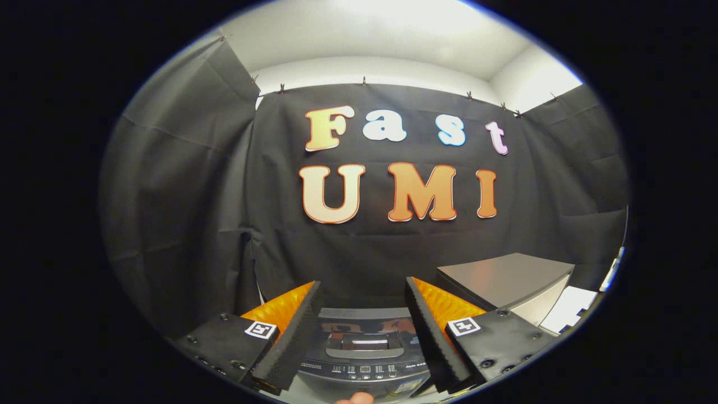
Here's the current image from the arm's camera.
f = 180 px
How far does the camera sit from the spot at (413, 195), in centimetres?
About 88 centimetres.

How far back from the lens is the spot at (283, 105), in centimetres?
Depth: 88 centimetres.

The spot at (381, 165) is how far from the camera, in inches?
Estimated at 35 inches.

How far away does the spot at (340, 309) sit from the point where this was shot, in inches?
The spot at (340, 309) sits about 24 inches away.

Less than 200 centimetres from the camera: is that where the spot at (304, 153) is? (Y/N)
Y

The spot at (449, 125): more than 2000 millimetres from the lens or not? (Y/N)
N

